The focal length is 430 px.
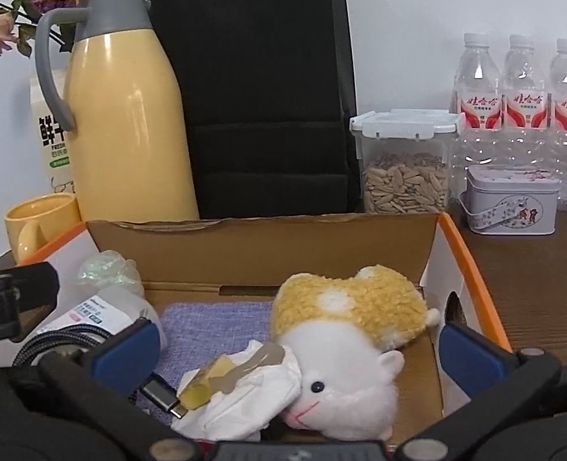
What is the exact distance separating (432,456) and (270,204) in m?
0.48

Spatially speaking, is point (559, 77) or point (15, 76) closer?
point (559, 77)

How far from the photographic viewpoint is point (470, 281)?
22.9cm

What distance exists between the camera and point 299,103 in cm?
47.4

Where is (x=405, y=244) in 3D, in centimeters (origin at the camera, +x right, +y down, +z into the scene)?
(9.7, 1.1, 33.6)

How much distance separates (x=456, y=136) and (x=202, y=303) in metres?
0.30

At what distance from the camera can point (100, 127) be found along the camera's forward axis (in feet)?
1.30

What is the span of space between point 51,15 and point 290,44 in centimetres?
26.0

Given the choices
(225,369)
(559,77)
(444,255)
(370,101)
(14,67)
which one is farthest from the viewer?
(14,67)

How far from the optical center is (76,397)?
0.226ft

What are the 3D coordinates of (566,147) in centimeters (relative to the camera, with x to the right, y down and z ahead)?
(35.5, -10.4, 45.2)

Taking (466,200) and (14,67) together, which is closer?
(466,200)

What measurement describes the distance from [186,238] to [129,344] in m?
0.26

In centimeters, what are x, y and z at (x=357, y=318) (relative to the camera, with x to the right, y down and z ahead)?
(4.2, 5.0, 24.1)

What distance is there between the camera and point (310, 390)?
0.20 meters

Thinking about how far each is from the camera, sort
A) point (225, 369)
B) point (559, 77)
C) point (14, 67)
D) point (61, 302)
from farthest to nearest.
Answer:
point (14, 67)
point (559, 77)
point (61, 302)
point (225, 369)

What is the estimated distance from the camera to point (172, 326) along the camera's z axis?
1.063 ft

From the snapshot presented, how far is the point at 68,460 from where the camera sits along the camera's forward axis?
0.05 meters

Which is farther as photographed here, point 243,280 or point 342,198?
point 342,198

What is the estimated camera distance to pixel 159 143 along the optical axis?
42.9 centimetres

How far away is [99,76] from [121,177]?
10.7 centimetres

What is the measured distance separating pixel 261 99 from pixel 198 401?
37.3cm

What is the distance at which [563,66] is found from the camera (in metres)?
0.43
